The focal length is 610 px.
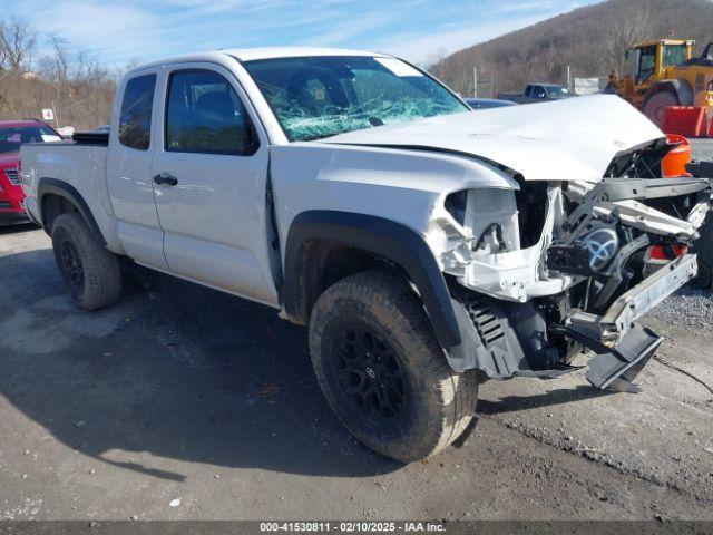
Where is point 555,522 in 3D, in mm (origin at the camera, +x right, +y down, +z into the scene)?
(858, 1099, 2643)

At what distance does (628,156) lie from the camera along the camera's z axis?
336cm

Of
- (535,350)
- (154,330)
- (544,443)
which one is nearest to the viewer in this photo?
(535,350)

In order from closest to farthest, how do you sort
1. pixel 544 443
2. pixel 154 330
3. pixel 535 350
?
pixel 535 350
pixel 544 443
pixel 154 330

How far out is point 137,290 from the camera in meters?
6.04

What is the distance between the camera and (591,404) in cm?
350

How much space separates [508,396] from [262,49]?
2.68 metres

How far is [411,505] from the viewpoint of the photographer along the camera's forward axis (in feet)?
9.27

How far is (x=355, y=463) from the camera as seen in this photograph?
3166 millimetres

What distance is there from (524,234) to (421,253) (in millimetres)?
619

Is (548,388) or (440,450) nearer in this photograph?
(440,450)

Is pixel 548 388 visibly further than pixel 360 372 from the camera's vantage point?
Yes

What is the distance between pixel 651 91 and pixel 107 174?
1827cm

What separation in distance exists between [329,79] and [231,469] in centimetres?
239

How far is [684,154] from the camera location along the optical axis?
3775mm

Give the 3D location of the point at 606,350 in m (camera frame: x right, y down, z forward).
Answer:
(1.07, 0.35, 2.62)

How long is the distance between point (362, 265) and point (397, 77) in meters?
1.65

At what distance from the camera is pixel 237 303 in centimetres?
549

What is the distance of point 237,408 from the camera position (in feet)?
12.4

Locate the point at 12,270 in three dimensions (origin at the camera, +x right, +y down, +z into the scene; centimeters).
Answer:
(-407, 3, 726)

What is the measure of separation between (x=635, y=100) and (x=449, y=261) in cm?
2069

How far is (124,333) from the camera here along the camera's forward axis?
5.10 m

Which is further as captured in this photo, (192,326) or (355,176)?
(192,326)
